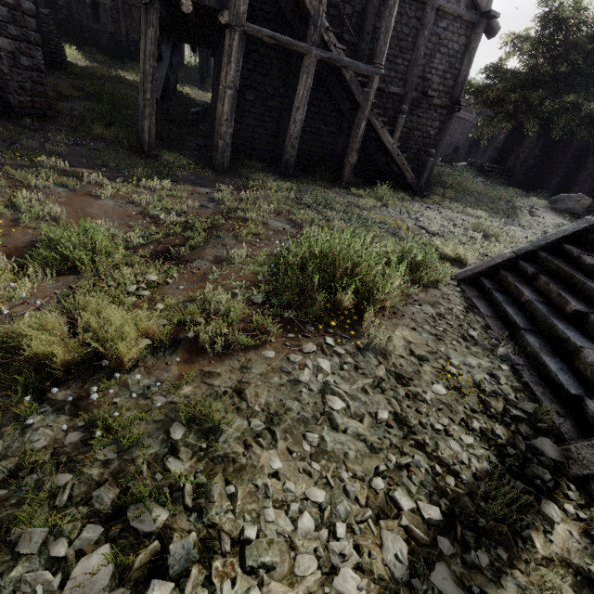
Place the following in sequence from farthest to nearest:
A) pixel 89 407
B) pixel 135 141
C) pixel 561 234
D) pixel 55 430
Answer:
pixel 135 141 → pixel 561 234 → pixel 89 407 → pixel 55 430

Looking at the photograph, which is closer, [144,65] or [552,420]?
[552,420]

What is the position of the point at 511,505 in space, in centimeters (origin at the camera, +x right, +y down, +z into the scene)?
(157, 152, 217)

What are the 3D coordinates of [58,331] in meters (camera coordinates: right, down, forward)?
(-2.13, 0.31, 2.65)

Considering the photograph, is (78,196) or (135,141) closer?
(78,196)

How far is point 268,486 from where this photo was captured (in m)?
1.93

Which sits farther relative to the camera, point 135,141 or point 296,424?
point 135,141

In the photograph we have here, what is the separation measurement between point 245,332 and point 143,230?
4.23 metres

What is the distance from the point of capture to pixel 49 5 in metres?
16.8

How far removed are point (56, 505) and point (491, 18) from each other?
18.0 m

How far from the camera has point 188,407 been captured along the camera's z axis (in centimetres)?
231

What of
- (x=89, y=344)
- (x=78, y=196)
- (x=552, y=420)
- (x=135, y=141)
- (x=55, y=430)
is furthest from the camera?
(x=135, y=141)

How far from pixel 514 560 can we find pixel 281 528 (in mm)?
1499

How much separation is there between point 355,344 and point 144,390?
7.09 feet

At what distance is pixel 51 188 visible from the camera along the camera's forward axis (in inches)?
248

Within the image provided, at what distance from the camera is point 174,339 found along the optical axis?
2920mm

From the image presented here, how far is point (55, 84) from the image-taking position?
41.1ft

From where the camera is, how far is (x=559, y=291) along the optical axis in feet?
13.7

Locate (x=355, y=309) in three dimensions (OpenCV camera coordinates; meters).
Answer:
(0.79, 0.17, 4.04)

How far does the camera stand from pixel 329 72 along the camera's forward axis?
11328mm

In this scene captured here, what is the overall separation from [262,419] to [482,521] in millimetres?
1647

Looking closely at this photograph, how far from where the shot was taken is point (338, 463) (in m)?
2.17

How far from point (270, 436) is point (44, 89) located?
13.0 m
